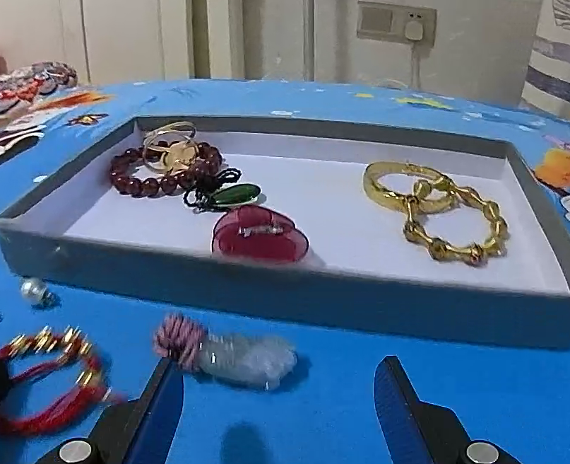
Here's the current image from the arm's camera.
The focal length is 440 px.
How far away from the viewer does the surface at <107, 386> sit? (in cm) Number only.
15.0
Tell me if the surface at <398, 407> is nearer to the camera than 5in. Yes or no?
Yes.
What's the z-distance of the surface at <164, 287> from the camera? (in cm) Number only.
18.4
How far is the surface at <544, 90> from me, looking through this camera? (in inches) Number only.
23.6
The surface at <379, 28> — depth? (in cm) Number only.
88.3
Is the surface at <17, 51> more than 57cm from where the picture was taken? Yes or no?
Yes.
